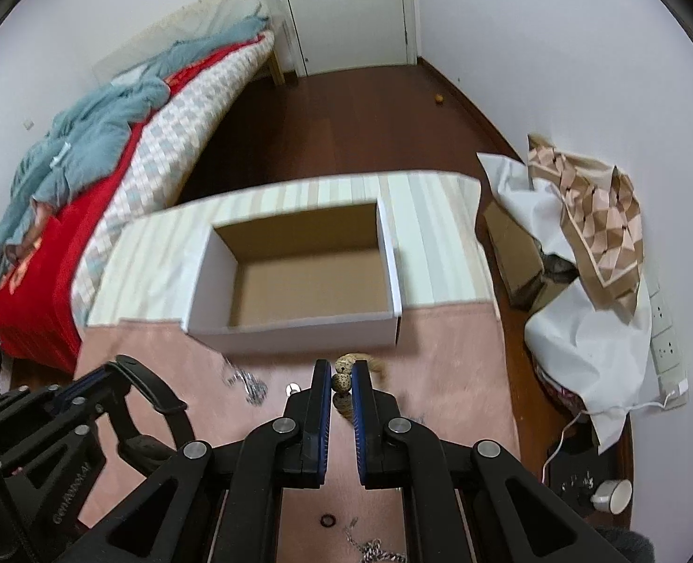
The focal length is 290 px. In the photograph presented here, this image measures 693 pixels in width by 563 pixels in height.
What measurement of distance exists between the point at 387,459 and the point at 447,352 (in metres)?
0.210

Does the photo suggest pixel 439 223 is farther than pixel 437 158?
No

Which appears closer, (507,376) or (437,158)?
(507,376)

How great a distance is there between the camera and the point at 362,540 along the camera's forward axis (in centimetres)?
17.3

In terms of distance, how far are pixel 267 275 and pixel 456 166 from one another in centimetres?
102.7

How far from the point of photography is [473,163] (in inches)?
41.91

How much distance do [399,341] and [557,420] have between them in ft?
2.123

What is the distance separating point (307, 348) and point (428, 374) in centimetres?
11.5

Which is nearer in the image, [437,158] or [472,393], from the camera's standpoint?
[472,393]

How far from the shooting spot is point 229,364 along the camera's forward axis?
274 millimetres

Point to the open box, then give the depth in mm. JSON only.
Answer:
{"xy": [309, 285], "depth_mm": 310}

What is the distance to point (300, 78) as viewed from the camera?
1.836 m

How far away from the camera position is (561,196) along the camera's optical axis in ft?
1.981

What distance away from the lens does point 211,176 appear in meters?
1.232

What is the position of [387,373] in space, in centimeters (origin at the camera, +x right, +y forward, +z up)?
(3.7, 25.2, -8.3)

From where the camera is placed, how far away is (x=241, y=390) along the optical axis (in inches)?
10.18

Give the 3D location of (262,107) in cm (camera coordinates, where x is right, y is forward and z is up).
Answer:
(-54.5, 159.4, 114.8)

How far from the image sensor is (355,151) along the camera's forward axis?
1.173m
